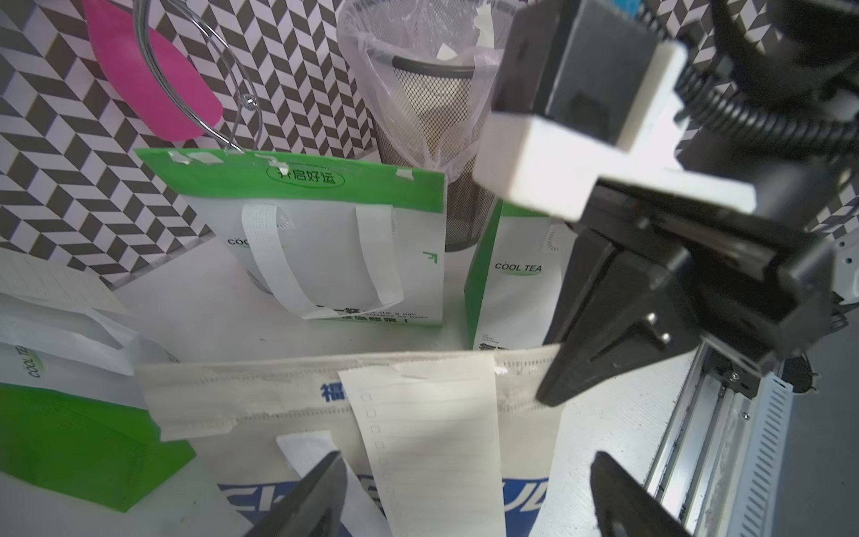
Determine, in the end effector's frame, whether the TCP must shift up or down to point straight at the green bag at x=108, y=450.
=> Down
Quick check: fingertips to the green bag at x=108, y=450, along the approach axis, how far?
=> Roughly 123 millimetres
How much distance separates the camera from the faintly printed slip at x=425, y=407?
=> Roughly 155 millimetres
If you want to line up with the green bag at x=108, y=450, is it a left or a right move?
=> Left
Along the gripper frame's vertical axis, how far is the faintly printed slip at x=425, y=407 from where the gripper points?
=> 34 millimetres down
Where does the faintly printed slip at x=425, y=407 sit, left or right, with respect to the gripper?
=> Left
